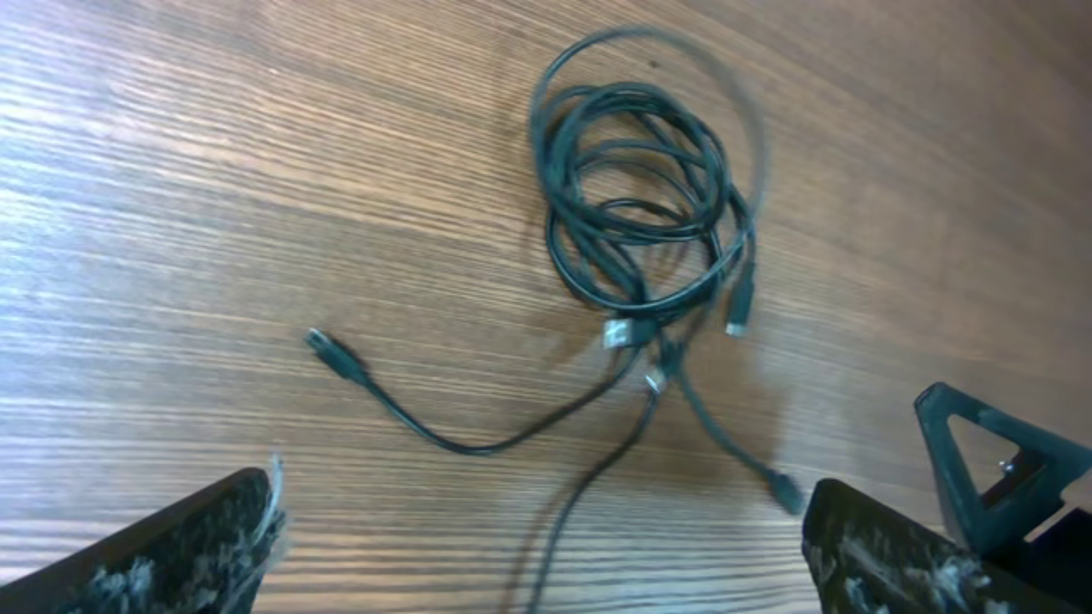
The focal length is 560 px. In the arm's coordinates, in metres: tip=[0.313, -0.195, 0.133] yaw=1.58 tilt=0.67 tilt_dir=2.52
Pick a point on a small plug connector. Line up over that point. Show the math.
Small plug connector: at (335, 355)
Spot straight below the gripper: (394, 412)
Gap right in the image ≈ -0.024 m
Gap up in the image ≈ 0.022 m
Image right, in the arm's axes = (cos(yaw), sin(yaw)) = (cos(1.58), sin(1.58)) = (-0.009, 1.000)
Image up, in the arm's axes = (-sin(yaw), cos(yaw)) = (-1.000, -0.009)
Move = gap right · image right + gap up · image up = -0.024 · (-0.009, 1.000) + 0.022 · (-1.000, -0.009) = (-0.022, -0.024) m
Target = tip + move = (0.313, -0.195) + (-0.022, -0.024) = (0.291, -0.219) m
Distance to move = √((-0.022)² + (-0.024)²) = 0.033 m
Lined up to begin with (within 0.02 m)? 0.033 ≥ 0.02, so no
